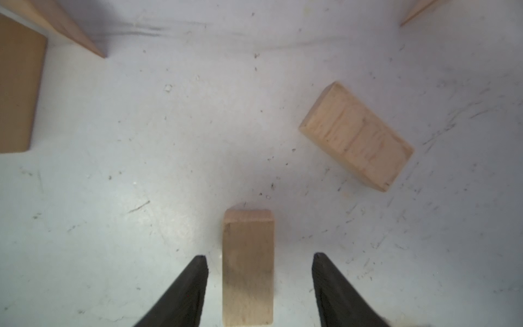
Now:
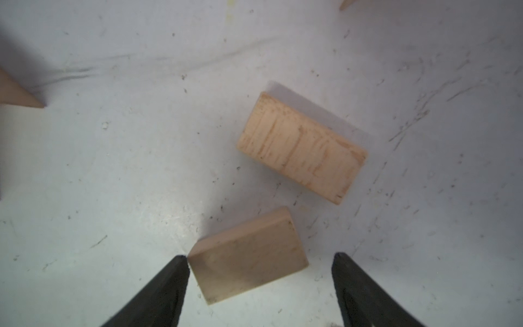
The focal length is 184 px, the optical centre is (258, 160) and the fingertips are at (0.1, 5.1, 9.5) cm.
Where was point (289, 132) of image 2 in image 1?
[355, 121]
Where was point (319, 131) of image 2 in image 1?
[378, 124]
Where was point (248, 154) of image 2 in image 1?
[316, 135]
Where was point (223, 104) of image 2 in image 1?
[289, 88]
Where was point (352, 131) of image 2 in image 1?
[395, 131]
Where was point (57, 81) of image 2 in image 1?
[124, 34]
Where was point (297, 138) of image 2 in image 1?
[360, 128]
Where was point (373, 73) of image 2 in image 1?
[417, 84]
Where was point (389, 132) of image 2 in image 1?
[424, 137]
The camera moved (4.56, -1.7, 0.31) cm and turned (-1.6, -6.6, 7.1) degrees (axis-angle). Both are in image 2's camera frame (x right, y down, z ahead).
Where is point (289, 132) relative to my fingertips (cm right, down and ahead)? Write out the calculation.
Same point in image 1: (355, 121)
Lens distortion: small
Without the rotation = (355, 121) rotated by (1.6, 6.6, -7.1) degrees = (378, 99)
Disparity in x = 378 − 289 = 89 px
Pixels from centre = 378 − 258 = 120 px
Depth = (focal length × move right − pixels from centre × move ahead) ÷ disparity = (184 × 4.56 − 120 × 0.31) ÷ 89 = (839.04 − 37.2) ÷ 89 = 801.84 ÷ 89 = 9.0 cm
Right of the camera = (x − centre x) × depth ÷ focal length = (289 − 258) × 9.0 ÷ 184 = 1.5 cm
Down from the camera = (y − centre y) × depth ÷ focal length = (132 − 160) × 9.0 ÷ 184 = -1.4 cm
From the fingertips = (right, down, depth) − fingertips = (1.5, -1.4, 9.0) − (0.1, 5.1, 9.5) = (1.4, -6.5, -0.5) cm
Would closing now pinch that exact spot? no
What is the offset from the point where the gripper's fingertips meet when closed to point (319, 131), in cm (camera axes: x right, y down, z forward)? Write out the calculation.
Same point in image 1: (378, 124)
Lens distortion: small
Without the rotation = (378, 124) rotated by (1.6, 6.6, -7.1) degrees = (405, 98)
Disparity in x = 405 − 319 = 86 px
Pixels from centre = 405 − 258 = 147 px
Depth = (focal length × move right − pixels from centre × move ahead) ÷ disparity = (184 × 4.56 − 147 × 0.31) ÷ 86 = (839.04 − 45.57) ÷ 86 = 793.47 ÷ 86 = 9.2 cm
Right of the camera = (x − centre x) × depth ÷ focal length = (319 − 258) × 9.2 ÷ 184 = 3.0 cm
Down from the camera = (y − centre y) × depth ÷ focal length = (131 − 160) × 9.2 ÷ 184 = -1.4 cm
From the fingertips = (right, down, depth) − fingertips = (3.0, -1.4, 9.2) − (0.1, 5.1, 9.5) = (2.9, -6.5, -0.3) cm
Would closing now pinch that exact spot? no
